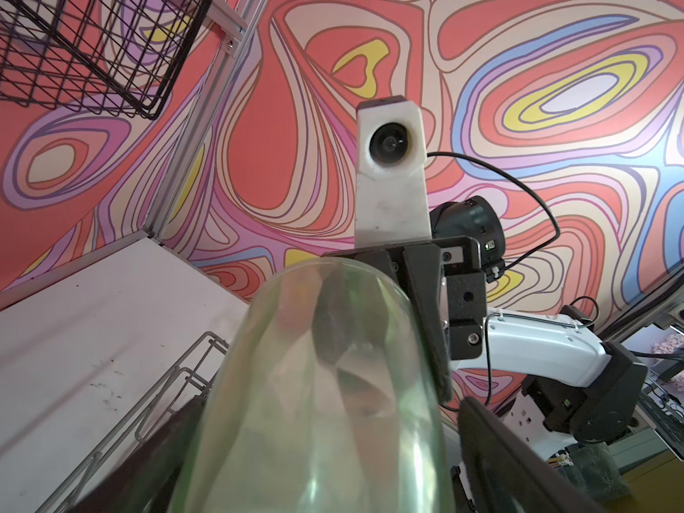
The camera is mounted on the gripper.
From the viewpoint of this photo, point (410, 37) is 0.520 m away.
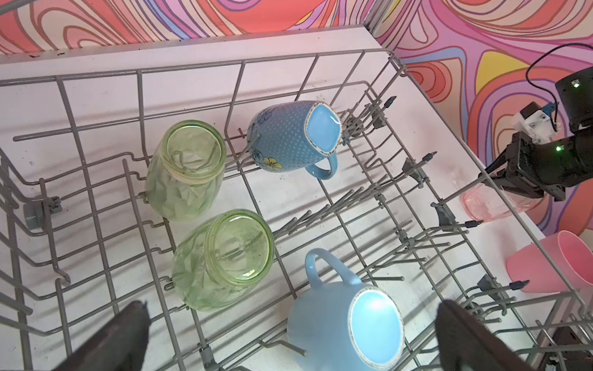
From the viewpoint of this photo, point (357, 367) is 0.256 m away.
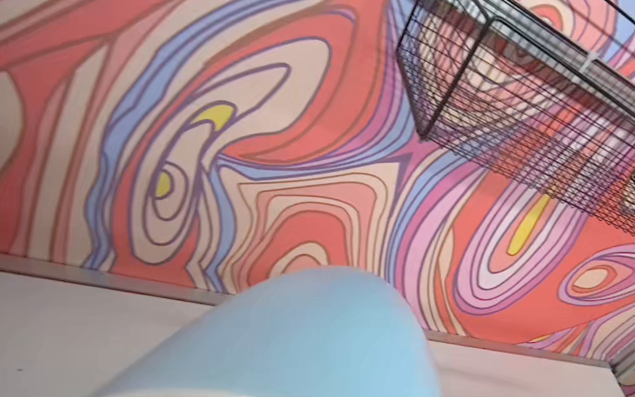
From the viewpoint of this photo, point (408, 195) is 0.564 m away.
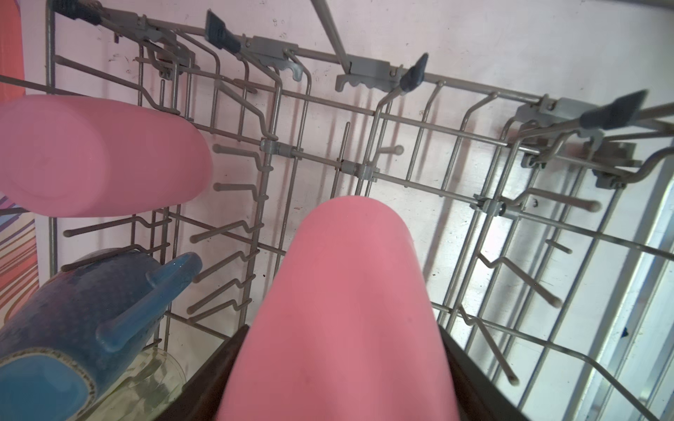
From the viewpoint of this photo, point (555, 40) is 0.186 m away.
